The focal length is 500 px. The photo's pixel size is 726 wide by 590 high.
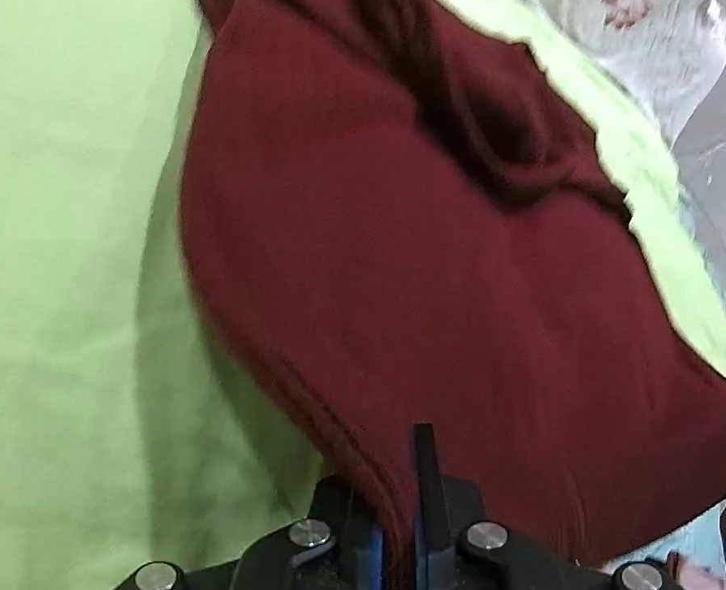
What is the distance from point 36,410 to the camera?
11.0 centimetres

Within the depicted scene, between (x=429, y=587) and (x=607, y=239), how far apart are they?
0.395 meters

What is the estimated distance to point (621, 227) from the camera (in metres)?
0.432

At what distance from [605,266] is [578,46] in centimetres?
66.3

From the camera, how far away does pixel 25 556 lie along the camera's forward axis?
93 mm

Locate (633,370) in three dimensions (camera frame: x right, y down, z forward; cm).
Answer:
(17.9, 5.0, 29.7)

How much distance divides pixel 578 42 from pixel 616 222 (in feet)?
1.862

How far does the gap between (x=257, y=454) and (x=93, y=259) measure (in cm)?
8.0

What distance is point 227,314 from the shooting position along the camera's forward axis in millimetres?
141

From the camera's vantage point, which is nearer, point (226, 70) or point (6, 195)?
point (6, 195)

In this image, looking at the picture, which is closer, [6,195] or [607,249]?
[6,195]

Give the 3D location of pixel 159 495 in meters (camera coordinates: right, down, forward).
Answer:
(-0.058, 0.056, 0.126)

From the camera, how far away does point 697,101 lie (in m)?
0.962

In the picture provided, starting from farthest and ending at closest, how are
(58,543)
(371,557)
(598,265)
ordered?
(598,265) → (58,543) → (371,557)

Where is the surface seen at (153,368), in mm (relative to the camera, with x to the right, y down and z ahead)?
(-63, 21, 140)

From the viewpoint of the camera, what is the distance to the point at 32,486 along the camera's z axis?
0.333 feet

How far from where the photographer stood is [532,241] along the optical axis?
1.028ft

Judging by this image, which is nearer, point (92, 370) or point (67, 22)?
point (92, 370)

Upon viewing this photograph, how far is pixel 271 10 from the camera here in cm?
23.9

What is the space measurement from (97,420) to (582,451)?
216mm

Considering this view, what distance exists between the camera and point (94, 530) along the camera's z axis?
0.357 feet

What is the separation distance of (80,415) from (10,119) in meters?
0.101

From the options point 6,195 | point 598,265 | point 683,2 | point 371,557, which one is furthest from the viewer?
point 683,2
